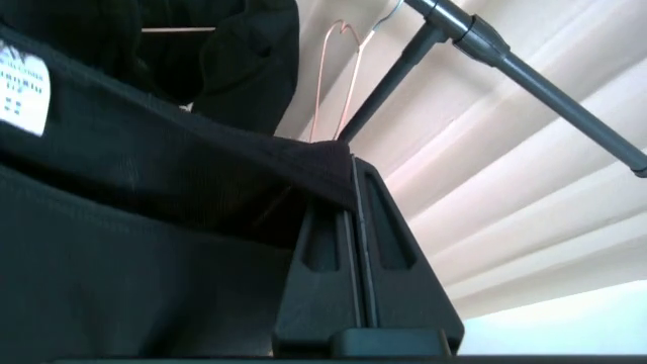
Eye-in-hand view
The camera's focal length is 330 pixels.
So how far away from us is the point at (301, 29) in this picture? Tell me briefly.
61.7 centimeters.
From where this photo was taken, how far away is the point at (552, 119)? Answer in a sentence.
It's about 62.7 centimeters away.
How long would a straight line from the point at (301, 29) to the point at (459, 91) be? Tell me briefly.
Close to 33.0 centimeters.
